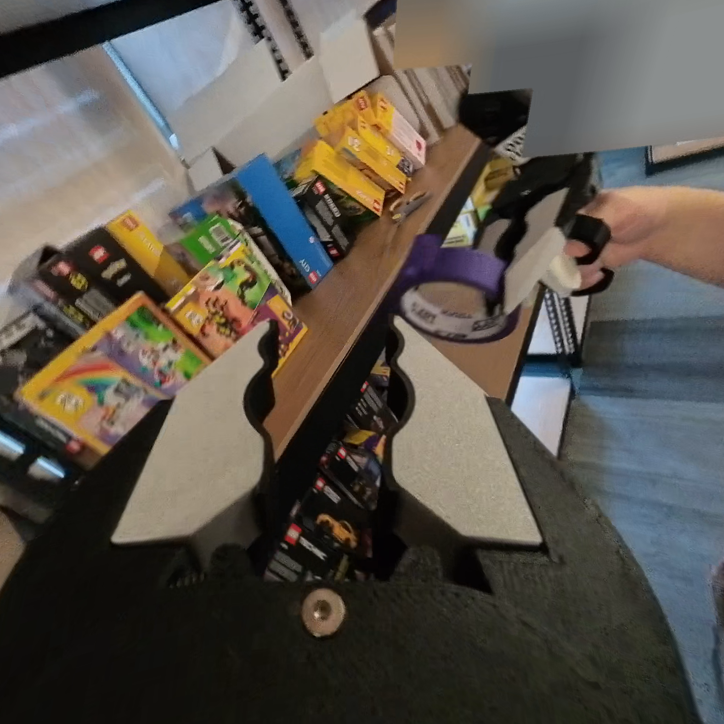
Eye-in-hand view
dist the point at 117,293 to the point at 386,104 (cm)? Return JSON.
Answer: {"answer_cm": 62.4}
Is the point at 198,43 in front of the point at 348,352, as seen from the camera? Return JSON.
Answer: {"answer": false}
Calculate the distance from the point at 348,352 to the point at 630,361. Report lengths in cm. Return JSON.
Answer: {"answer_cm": 160.8}
